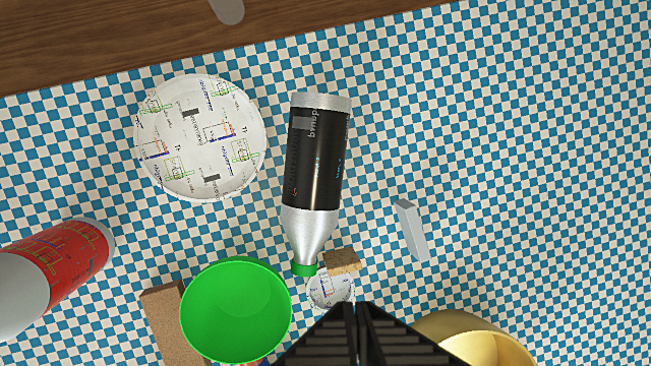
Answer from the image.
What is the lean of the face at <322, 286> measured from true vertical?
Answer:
90 degrees
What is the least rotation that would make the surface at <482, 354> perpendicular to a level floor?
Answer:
90 degrees
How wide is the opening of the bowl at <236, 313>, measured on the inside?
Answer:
0.12 m
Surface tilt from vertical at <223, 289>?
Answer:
90 degrees
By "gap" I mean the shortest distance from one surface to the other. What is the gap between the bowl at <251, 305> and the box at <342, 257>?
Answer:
0.05 m
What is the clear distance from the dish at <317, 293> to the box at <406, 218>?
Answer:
0.08 m
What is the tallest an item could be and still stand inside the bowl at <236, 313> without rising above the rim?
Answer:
0.05 m
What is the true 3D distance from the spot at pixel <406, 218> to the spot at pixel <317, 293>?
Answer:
0.15 m
